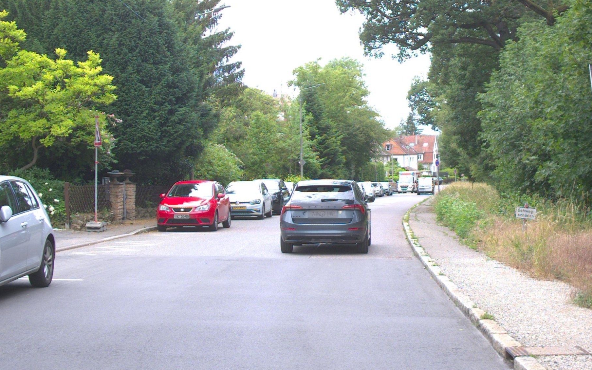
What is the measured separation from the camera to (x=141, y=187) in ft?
115

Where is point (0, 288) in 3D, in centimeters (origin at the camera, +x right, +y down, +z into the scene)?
(-322, 112, 1222)

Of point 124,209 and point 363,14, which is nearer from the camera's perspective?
point 124,209

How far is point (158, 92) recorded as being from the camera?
34722 mm

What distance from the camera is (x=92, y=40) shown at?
34846mm

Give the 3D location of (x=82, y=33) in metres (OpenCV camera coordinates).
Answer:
(-6.65, -4.67, 34.91)

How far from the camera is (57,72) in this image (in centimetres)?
3098

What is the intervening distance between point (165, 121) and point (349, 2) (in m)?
23.4

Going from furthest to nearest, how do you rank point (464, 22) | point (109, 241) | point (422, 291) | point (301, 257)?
point (464, 22), point (109, 241), point (301, 257), point (422, 291)

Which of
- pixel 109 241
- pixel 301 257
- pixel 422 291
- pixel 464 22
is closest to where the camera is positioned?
pixel 422 291

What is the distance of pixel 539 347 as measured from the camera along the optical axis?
939cm

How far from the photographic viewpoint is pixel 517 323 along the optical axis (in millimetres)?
10934

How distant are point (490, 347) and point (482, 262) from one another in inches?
348

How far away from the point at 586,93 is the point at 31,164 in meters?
15.7

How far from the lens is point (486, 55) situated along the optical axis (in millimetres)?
56703

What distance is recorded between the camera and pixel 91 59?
34892 millimetres

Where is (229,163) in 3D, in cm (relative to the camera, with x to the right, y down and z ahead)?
(-303, -99, 5119)

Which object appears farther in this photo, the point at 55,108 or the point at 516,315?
the point at 55,108

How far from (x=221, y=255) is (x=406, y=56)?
39.4 meters

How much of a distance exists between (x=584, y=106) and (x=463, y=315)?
45.9 feet

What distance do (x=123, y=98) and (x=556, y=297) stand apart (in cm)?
1884

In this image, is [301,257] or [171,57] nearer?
[301,257]

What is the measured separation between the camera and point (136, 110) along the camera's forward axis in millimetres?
34724
